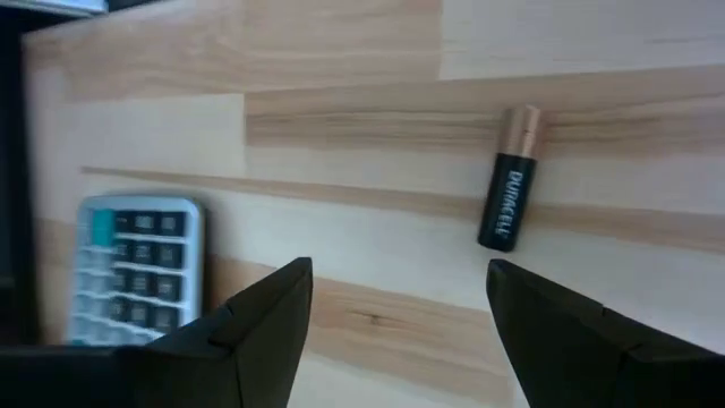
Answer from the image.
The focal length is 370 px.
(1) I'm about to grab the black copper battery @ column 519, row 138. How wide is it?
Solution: 12 mm.
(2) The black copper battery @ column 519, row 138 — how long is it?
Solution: 48 mm.
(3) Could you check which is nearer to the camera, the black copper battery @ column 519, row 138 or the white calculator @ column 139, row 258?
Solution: The black copper battery.
